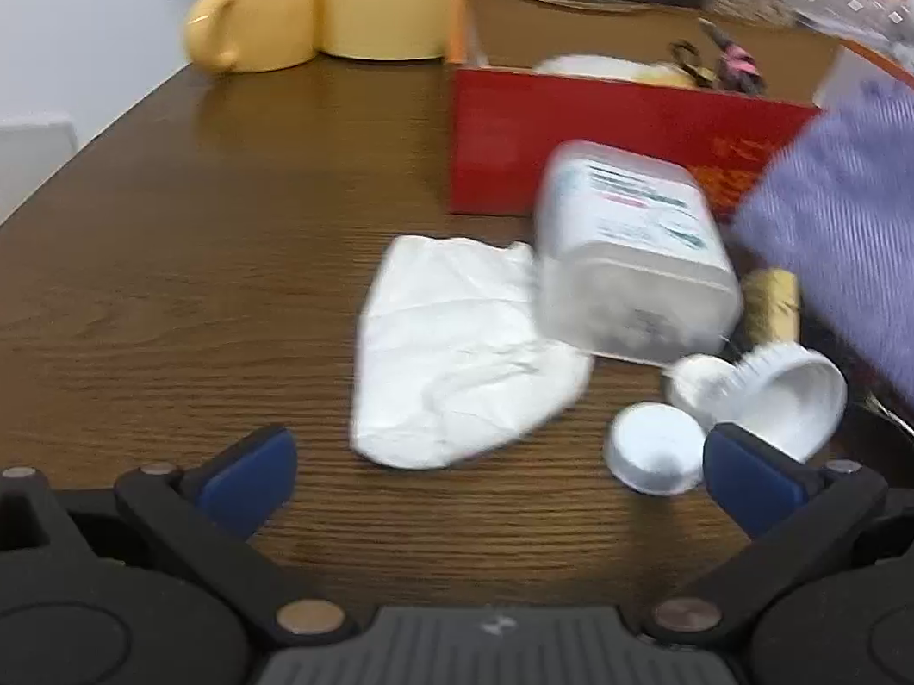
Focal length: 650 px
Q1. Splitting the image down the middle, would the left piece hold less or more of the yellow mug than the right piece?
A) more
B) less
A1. A

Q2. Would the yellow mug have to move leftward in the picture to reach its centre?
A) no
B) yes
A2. A

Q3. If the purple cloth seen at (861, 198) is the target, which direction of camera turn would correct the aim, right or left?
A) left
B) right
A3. B

